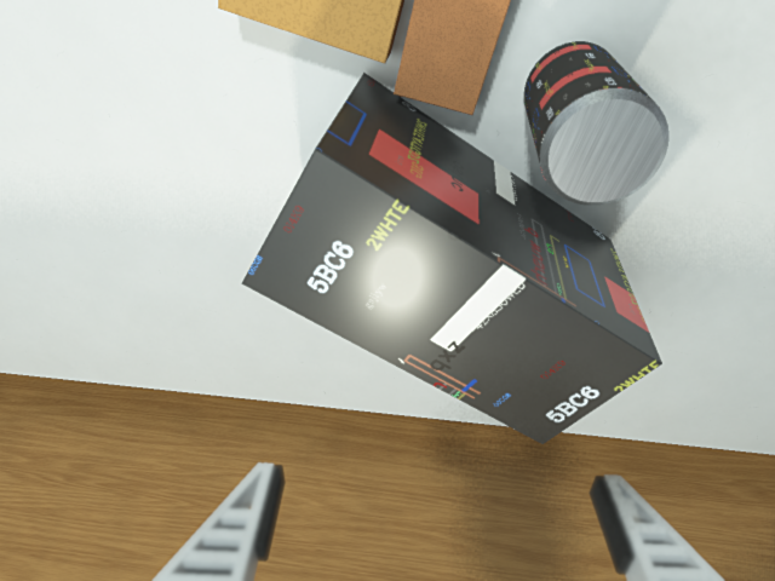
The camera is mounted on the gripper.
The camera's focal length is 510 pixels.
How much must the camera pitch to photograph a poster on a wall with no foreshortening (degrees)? Around 52°
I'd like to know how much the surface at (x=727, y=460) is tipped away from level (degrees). Around 90°
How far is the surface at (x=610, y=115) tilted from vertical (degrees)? Around 90°
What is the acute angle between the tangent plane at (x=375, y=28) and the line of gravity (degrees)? Around 90°
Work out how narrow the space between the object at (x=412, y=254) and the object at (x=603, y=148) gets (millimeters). Around 40 millimeters
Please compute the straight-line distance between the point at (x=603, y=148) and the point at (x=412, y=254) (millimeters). Around 118 millimeters
